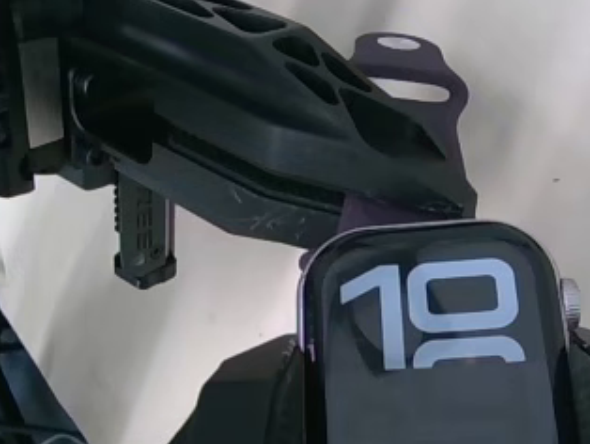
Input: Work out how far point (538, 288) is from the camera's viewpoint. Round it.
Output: 0.09m.
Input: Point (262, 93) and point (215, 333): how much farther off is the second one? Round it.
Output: 0.16m.
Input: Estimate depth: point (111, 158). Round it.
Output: 0.13m.
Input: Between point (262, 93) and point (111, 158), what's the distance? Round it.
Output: 0.04m.
